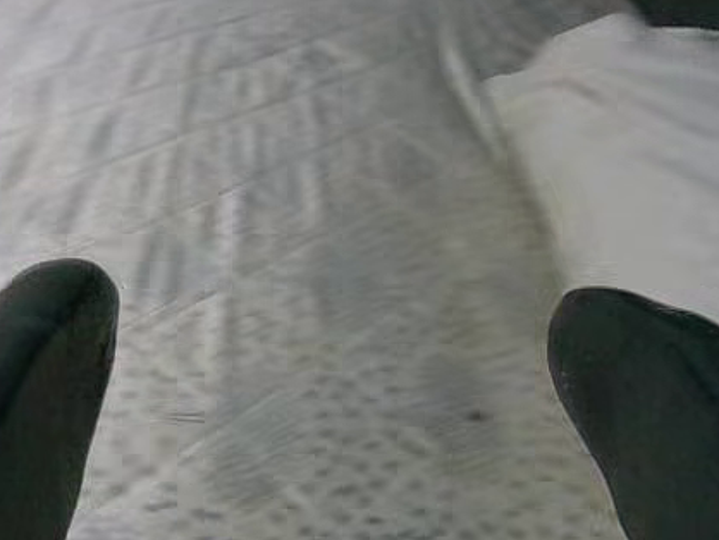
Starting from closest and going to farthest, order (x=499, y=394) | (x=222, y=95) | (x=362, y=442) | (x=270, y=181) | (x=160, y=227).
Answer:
(x=362, y=442)
(x=499, y=394)
(x=160, y=227)
(x=270, y=181)
(x=222, y=95)

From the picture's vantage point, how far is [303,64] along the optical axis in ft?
2.68

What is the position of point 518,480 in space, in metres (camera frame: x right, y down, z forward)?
(0.101, 0.134, 0.458)

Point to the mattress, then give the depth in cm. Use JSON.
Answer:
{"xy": [255, 245], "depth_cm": 57.6}

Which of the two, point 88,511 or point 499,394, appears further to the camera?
point 499,394

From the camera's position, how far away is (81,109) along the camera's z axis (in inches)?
26.71

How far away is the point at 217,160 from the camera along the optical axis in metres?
0.65

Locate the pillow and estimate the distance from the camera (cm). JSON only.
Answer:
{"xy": [683, 177], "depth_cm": 47.1}

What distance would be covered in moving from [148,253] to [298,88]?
1.016ft

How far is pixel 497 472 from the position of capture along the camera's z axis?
18.11 inches

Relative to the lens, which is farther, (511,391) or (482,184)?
(482,184)

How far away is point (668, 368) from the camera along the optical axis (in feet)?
0.26

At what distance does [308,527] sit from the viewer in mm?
406

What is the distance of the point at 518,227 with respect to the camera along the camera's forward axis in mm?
653

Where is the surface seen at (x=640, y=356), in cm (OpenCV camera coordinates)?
(3.2, 1.0, 8.4)

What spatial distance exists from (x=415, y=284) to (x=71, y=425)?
499 mm

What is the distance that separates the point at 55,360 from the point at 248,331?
436 millimetres

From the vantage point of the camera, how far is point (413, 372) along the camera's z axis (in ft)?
1.67

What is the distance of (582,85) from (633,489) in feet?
1.87
